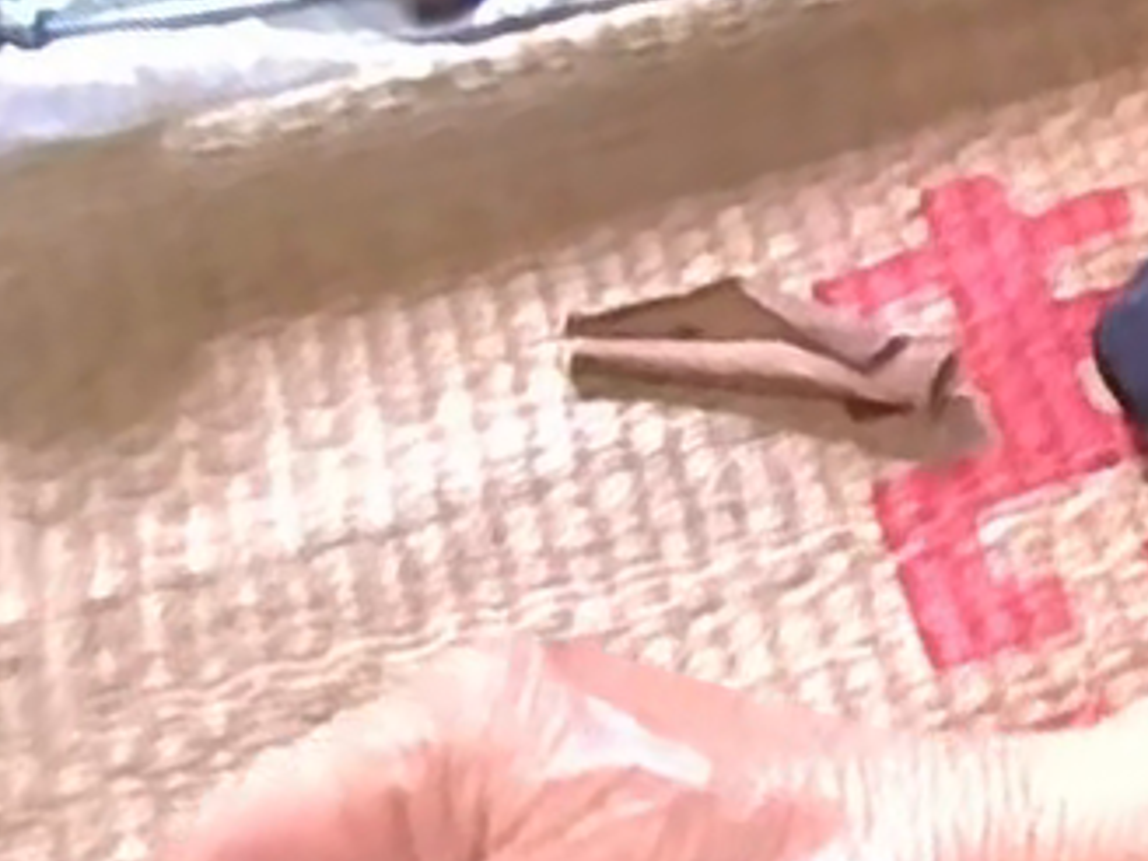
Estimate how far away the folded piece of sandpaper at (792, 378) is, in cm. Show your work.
Edges: (561, 328), (966, 405)
Physical span ≈ 8.8 cm
Span in pixels = √((966 − 561)² + (405 − 328)²) = 412 px
Focal length ≈ 2440 px
Distance from the camera = focal length × physical span ÷ span in pixels = 2440 × 8.8 ÷ 412 = 52.1 cm
